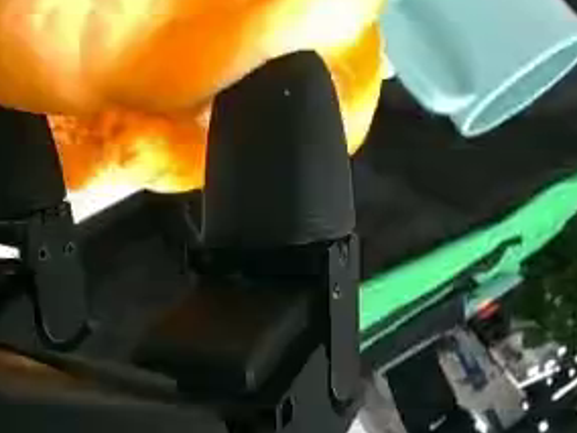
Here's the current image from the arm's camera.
In terms of distance from the camera, does the surface at 129,310 exceed the surface at 415,37?

yes

From where this photo was taken, how far away is the surface at 573,122? No need to be exact.

Roughly 0.91 metres from the viewpoint.

Looking at this photo, what's the depth of the surface at 573,47? No need to be exact.

Roughly 0.41 metres.

Please determine how far apart the surface at 573,47 and the surface at 492,7 are. No need to be exact.

Straight line: 0.06 metres.

